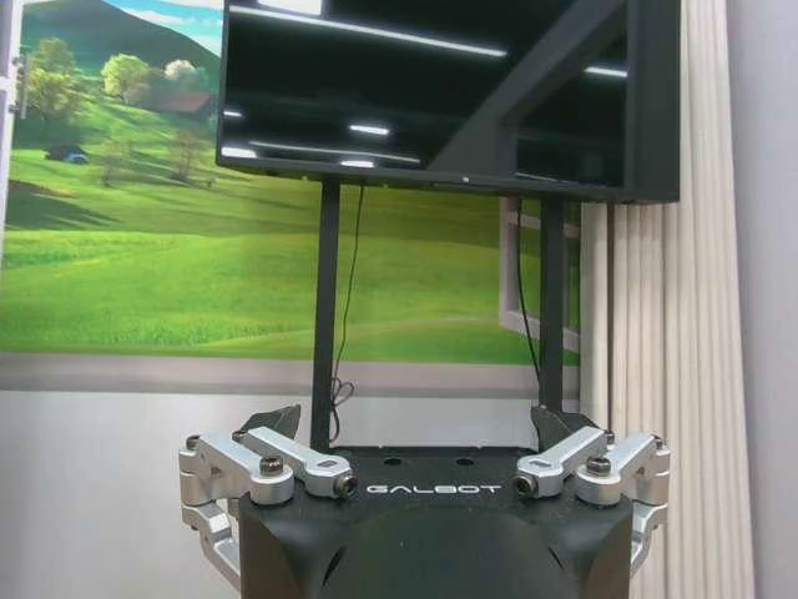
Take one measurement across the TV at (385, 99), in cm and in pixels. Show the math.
True size ≈ 94.3 cm
Endpoints: (221, 98), (679, 101)
Size in the image = √((679 − 221)² + (101 − 98)²) = 458 px
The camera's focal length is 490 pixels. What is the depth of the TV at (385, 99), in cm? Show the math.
Depth = focal length × true size / size in the image = 490 × 94.3 / 458 = 100.9 cm
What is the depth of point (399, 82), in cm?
95.4
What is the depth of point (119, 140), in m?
1.130
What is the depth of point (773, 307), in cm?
107.9
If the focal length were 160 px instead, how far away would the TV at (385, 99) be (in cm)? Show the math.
Depth = focal length × true size / size in the image = 160 × 94.3 / 458 = 32.9 cm
